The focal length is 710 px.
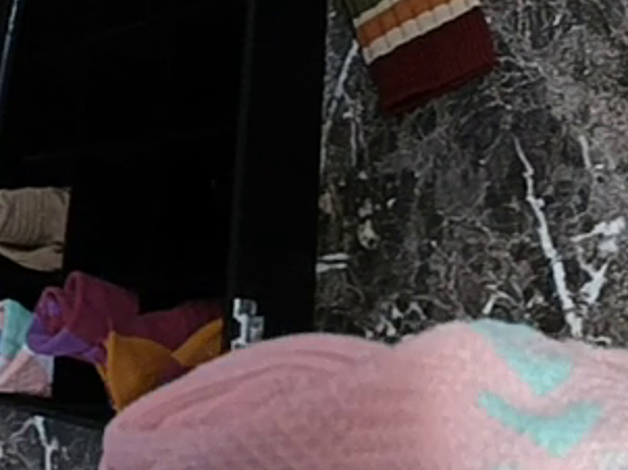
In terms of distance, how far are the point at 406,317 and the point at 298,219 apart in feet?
0.268

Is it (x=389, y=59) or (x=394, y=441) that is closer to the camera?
(x=394, y=441)

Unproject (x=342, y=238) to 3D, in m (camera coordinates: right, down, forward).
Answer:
(0.016, 0.002, 0.411)

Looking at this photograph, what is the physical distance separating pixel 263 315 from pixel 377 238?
0.080 meters

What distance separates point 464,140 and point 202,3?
180 mm

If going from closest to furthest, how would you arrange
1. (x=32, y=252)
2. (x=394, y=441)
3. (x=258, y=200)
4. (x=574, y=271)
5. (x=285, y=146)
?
(x=394, y=441)
(x=574, y=271)
(x=258, y=200)
(x=285, y=146)
(x=32, y=252)

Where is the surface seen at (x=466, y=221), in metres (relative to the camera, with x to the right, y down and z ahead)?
(0.081, -0.007, 0.372)

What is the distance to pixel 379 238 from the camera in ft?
1.305

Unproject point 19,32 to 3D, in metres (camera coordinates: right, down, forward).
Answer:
(-0.229, -0.157, 0.509)

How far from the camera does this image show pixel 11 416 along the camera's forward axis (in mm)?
553

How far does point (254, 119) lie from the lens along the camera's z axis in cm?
36.8

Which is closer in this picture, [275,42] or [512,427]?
[512,427]

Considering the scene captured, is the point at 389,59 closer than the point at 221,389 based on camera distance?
No

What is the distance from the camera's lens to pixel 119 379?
356 millimetres

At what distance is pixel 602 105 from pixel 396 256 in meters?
0.138

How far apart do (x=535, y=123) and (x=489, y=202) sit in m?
0.048

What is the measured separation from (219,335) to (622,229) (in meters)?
0.211

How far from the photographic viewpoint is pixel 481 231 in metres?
0.367

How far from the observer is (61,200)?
1.585 ft

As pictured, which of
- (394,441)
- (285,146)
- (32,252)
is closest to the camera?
(394,441)

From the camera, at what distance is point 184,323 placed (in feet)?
1.286

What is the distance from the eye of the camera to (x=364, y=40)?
416 millimetres

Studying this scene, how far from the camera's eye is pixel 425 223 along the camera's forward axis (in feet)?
1.262
